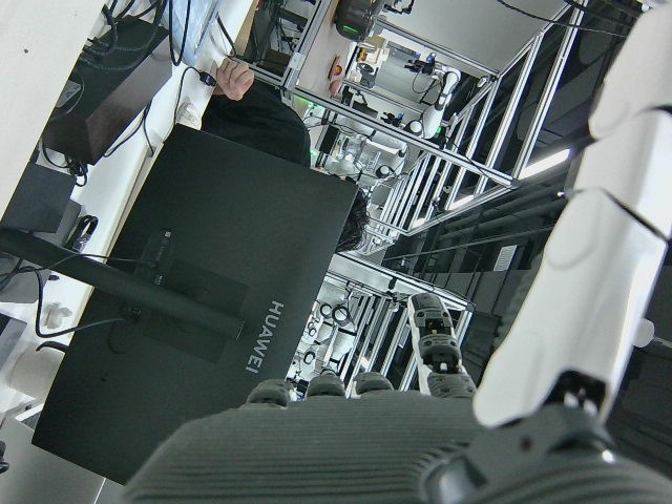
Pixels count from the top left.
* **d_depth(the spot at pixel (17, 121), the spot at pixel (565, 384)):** 37.3 cm
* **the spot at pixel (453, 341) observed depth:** 24.0 cm
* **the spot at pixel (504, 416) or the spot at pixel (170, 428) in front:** the spot at pixel (504, 416)
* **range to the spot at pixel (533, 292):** 9.7 cm
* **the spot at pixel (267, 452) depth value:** 10.6 cm
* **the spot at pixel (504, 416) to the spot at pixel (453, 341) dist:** 15.3 cm
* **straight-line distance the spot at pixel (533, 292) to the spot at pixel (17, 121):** 52.4 cm
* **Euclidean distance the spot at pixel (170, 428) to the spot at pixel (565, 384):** 70.1 cm
